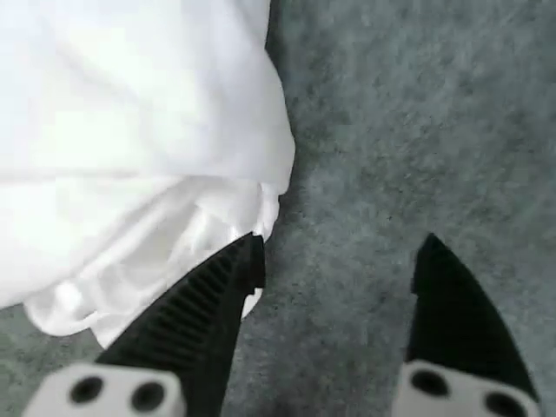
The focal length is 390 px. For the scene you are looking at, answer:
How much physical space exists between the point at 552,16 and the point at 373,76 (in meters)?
0.083

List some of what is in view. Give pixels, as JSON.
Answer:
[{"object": "crumpled white shirt", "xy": [131, 130]}]

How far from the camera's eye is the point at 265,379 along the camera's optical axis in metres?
0.222

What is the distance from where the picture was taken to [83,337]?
20.2 centimetres

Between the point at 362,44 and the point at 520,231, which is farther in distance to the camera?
the point at 520,231

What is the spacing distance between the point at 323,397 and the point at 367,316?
5.9cm

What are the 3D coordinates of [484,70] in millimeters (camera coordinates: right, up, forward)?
(94, 59, 176)

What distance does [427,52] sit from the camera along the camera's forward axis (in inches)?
6.74

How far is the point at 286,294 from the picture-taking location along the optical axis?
0.204 metres

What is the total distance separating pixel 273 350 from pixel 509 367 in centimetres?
15.5

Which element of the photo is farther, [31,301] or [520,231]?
[520,231]

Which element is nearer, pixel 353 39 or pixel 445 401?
pixel 445 401

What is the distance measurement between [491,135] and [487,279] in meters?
0.078

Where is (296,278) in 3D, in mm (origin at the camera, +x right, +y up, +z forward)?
(12, -39, 201)

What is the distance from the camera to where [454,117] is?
7.17 inches

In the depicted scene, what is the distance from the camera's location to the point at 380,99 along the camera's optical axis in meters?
0.176

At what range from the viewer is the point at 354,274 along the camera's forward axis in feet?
0.668

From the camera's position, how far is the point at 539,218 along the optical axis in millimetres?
204
